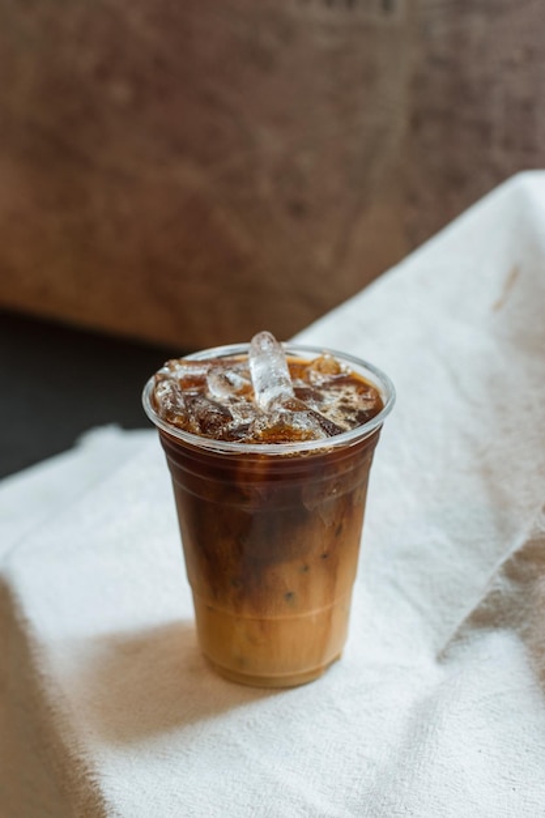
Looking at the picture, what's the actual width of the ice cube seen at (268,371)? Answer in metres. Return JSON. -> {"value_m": 0.015}
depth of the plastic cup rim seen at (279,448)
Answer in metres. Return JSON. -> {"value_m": 0.454}
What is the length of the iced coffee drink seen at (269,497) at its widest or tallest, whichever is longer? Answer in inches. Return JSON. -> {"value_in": 5.5}
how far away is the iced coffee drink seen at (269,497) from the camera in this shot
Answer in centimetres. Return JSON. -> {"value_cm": 47.3}
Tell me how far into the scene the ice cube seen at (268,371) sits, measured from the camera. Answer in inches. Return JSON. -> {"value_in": 19.8}
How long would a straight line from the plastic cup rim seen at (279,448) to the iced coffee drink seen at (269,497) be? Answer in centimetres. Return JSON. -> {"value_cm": 2.7}
